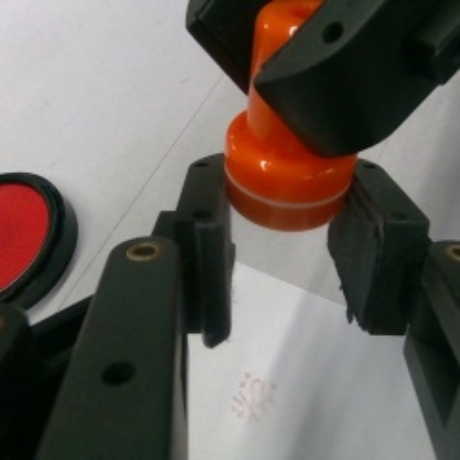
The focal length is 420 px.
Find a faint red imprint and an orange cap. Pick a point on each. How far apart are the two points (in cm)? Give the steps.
Faint red imprint: at (253, 401), depth ≈ 13.8 cm
Orange cap: at (288, 184), depth ≈ 8.3 cm
Difference in the image plane ≈ 6.7 cm
Depth difference = 13.8 - 8.3 = 5.5 cm
Distance = sqrt(difference in the image plane^2 + depth difference^2) = sqrt(6.7^2 + 5.5^2) = 8.7 cm
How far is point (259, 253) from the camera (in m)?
0.164
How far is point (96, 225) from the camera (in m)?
0.183
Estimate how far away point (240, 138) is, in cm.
8.4
